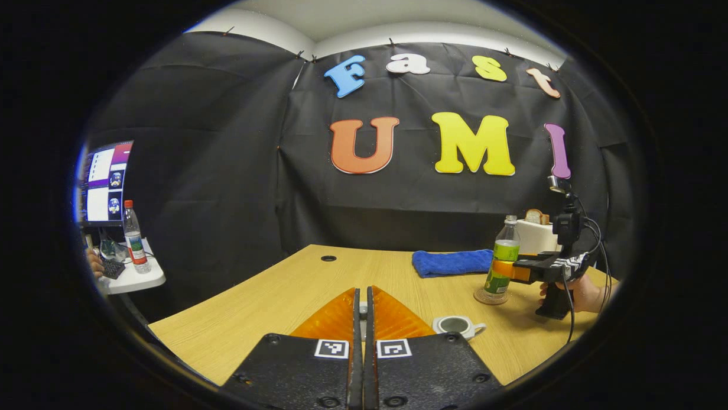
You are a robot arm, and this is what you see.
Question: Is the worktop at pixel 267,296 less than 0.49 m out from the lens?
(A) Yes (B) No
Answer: A

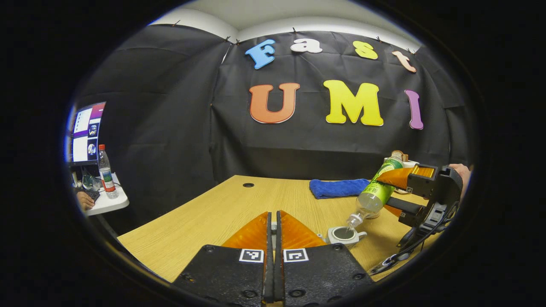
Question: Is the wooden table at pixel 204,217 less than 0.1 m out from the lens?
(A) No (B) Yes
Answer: A

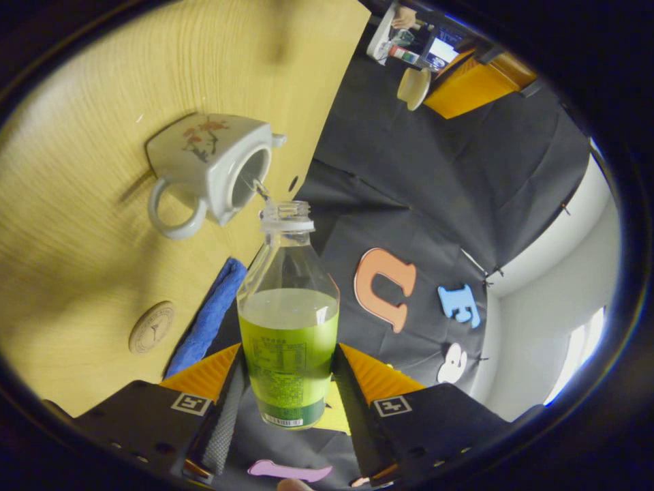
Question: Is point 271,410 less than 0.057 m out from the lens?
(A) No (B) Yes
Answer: A

